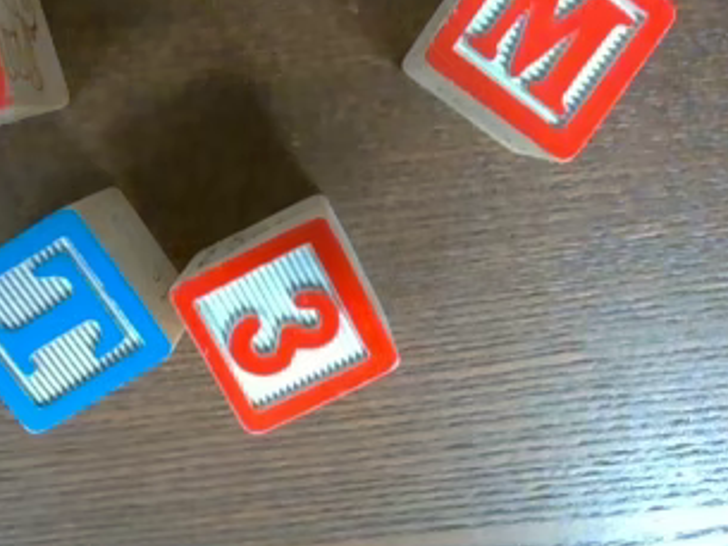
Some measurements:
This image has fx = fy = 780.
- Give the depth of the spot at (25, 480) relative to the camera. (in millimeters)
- Around 167 mm
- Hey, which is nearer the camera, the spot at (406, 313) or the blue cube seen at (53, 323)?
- The blue cube seen at (53, 323)
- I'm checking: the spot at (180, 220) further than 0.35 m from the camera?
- No
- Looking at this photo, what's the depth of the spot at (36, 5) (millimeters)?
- Around 142 mm
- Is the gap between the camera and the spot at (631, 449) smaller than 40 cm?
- Yes
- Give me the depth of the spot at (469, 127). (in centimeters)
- Around 15.7 cm
